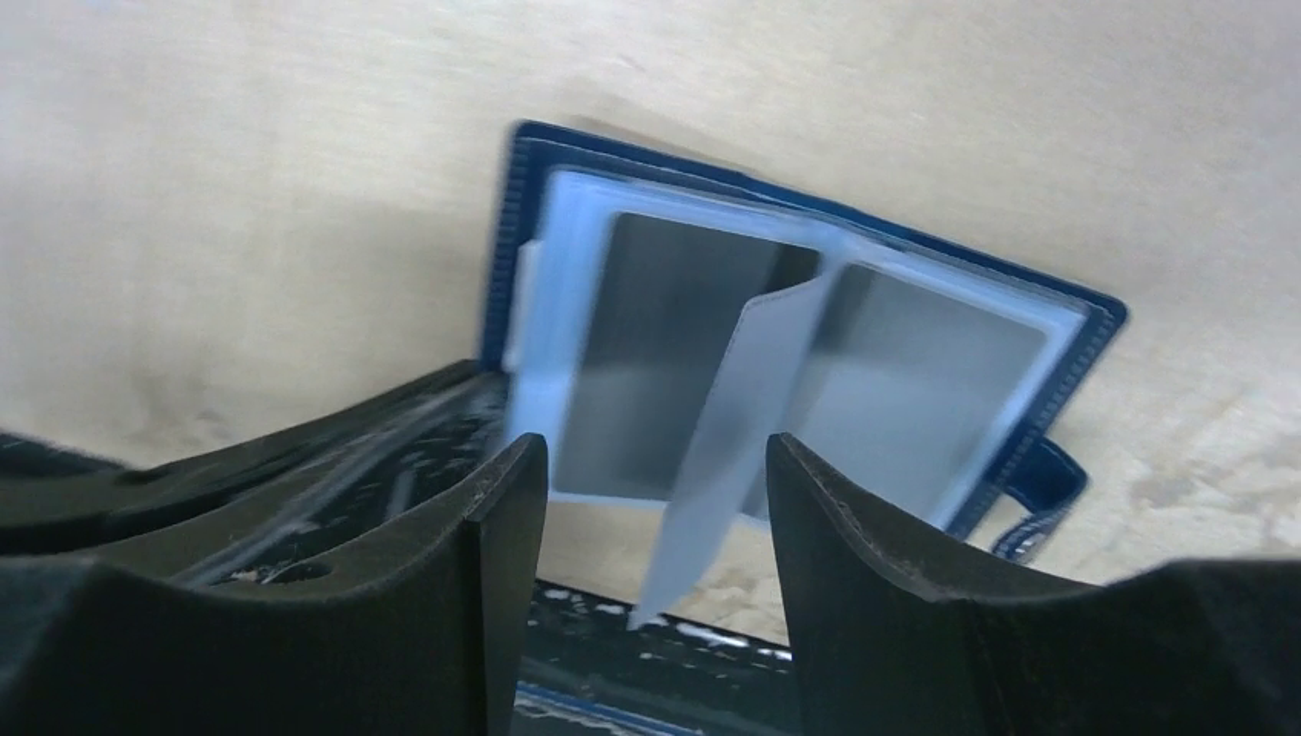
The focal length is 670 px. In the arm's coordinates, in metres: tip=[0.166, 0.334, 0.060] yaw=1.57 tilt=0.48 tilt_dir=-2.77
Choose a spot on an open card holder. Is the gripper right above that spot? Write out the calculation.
Open card holder: pixel (660, 322)
Where the gripper would land: (678, 388)
Offset right in the picture ≈ -0.004 m
Offset up in the picture ≈ 0.019 m
Picture right, in the arm's axes = (cos(yaw), sin(yaw)) = (cos(1.57), sin(1.57)) = (0.001, 1.000)
Picture up, in the arm's axes = (-sin(yaw), cos(yaw)) = (-1.000, 0.001)
Move = offset right * picture right + offset up * picture up = -0.004 * (0.001, 1.000) + 0.019 * (-1.000, 0.001) = (-0.019, -0.004) m
New position = tip + move = (0.166, 0.334) + (-0.019, -0.004) = (0.147, 0.330) m
Length of the move = sqrt((-0.019)^2 + (-0.004)^2) = 0.019 m
Lined up (within 0.02 m)? 0.019 < 0.02, so yes
